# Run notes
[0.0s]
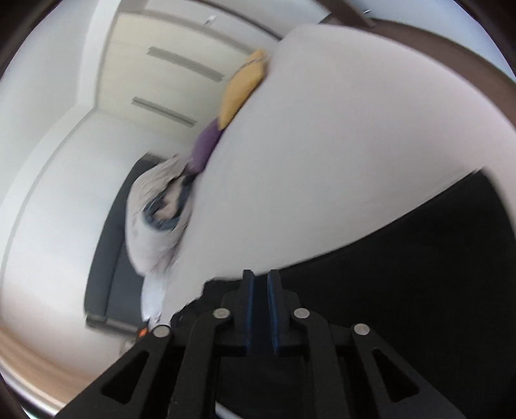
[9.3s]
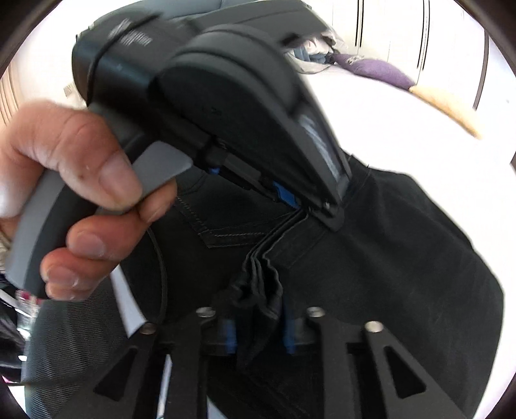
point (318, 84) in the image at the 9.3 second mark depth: 0.563 meters.
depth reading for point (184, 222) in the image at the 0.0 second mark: 0.998 meters.
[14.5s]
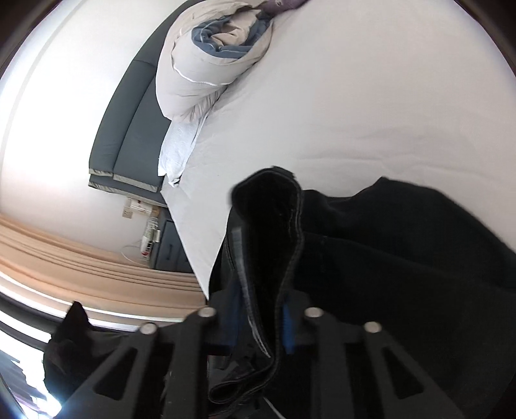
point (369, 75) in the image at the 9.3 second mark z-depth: 0.631 meters.
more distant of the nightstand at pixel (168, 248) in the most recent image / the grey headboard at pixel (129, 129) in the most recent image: The nightstand.
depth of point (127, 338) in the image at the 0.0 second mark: 1.218 meters.
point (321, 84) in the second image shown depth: 0.564 meters.
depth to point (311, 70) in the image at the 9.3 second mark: 0.680 meters.
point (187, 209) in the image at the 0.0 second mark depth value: 1.027 meters.
